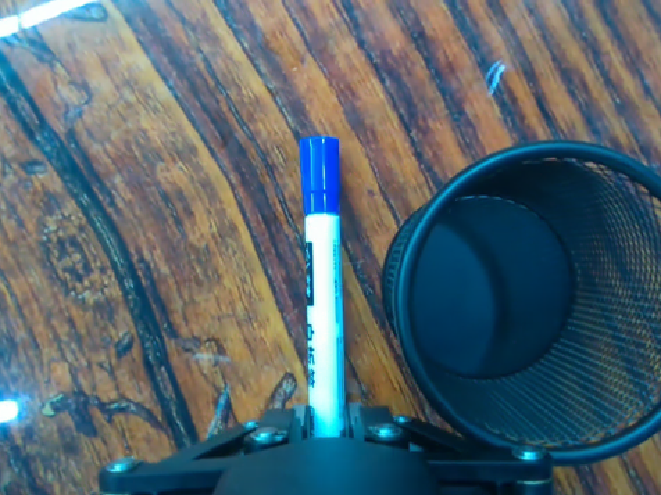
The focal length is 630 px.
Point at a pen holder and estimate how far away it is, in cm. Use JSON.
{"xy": [550, 282], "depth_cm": 26.6}
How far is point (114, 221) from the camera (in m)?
0.270
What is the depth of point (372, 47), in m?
0.273
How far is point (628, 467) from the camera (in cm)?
27.0
